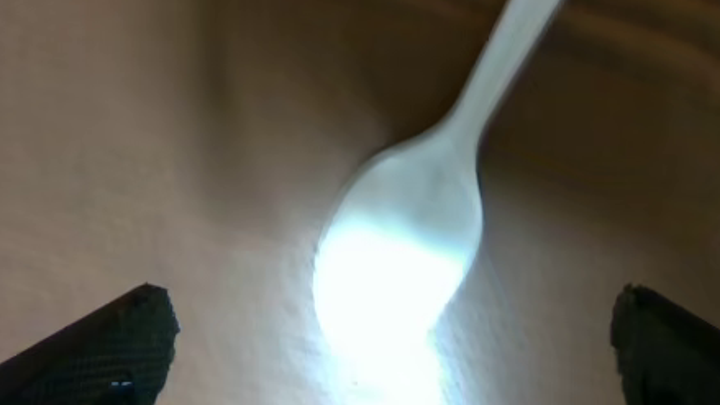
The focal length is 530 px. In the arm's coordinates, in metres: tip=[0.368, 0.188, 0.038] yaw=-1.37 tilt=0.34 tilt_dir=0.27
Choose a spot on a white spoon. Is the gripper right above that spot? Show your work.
White spoon: pixel (404, 233)
Going straight down, the gripper lands at: (388, 233)
Error right in the image ≈ 0.004 m
Error up in the image ≈ 0.000 m
Image right, in the arm's axes = (cos(yaw), sin(yaw)) = (cos(-1.37), sin(-1.37)) = (0.199, -0.980)
Image up, in the arm's axes = (-sin(yaw), cos(yaw)) = (0.980, 0.199)
Move = error right · image right + error up · image up = 0.004 · (0.199, -0.980) + 0.000 · (0.980, 0.199) = (0.001, -0.004) m
Target = tip + move = (0.368, 0.188) + (0.001, -0.004) = (0.369, 0.184) m
Length of the move = √(0.001² + (-0.004)²) = 0.004 m
Lined up (within 0.02 m)? 0.004 < 0.02, so yes
